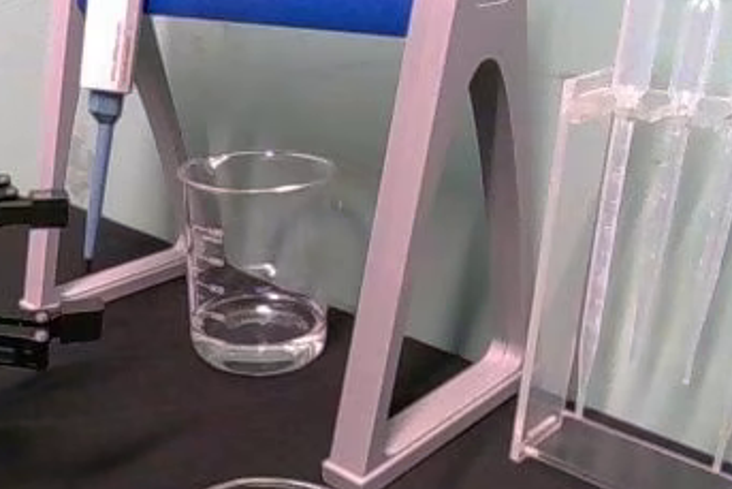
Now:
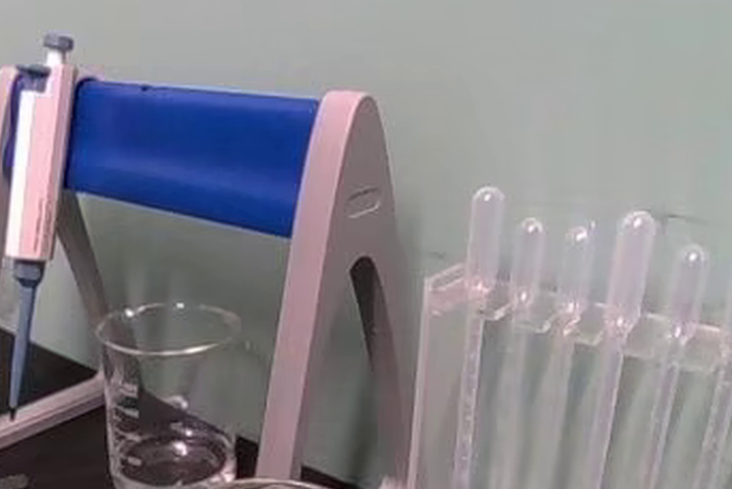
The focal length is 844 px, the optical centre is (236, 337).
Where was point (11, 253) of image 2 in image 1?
[86, 89]
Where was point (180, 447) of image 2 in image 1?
[265, 311]
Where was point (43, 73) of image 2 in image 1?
out of view
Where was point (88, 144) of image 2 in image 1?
out of view
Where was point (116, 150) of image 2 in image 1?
out of view
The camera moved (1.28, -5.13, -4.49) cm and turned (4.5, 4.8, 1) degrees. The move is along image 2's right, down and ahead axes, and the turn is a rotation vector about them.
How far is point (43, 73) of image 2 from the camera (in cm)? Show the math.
Same point in image 1: out of view, so can't triangulate
Depth by eye ≈ 49.3 cm
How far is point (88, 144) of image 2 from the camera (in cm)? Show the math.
Same point in image 1: out of view, so can't triangulate
Depth by eye ≈ 50.6 cm
